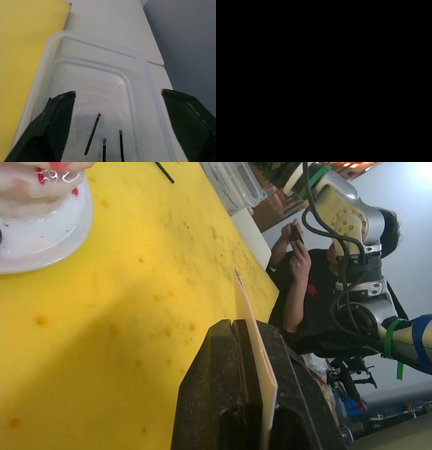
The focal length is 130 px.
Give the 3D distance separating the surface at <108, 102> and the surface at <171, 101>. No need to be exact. 13 cm.
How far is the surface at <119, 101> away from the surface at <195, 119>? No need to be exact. 16 cm.
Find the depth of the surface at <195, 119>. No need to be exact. 7 cm.
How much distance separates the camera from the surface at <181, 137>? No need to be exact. 8 cm.
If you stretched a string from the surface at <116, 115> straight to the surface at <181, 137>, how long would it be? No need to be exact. 13 cm.
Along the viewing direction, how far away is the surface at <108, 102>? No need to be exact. 21 cm.
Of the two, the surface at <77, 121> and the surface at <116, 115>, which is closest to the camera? The surface at <77, 121>.
